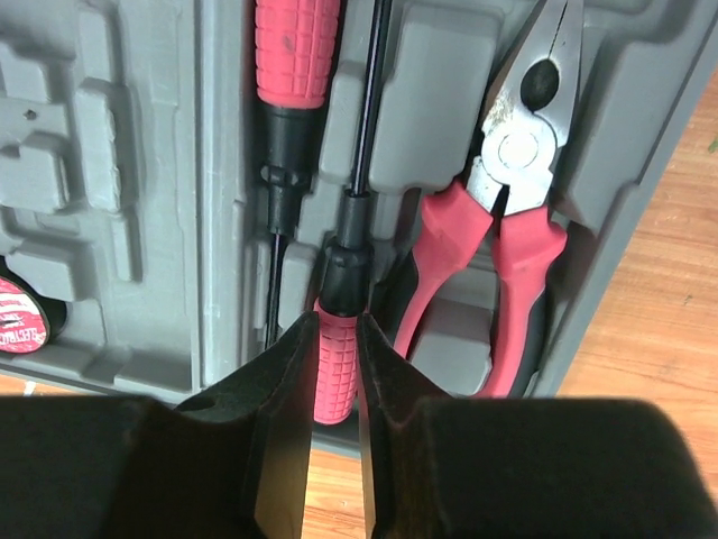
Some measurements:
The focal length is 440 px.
The point at (701, 220) lies at roughly 14 cm from the camera.
How much farther the point at (596, 117) is than the point at (277, 448) from the camera: 4 cm.
Of the pair the point at (605, 67) and the point at (127, 263), the one farther out is the point at (127, 263).
The distance of the point at (605, 67) from the point at (264, 60) is about 9 cm.
The distance from the camera to the point at (219, 197) is 14 cm.
As far as I can tell, the point at (264, 60) is 12 cm from the camera.
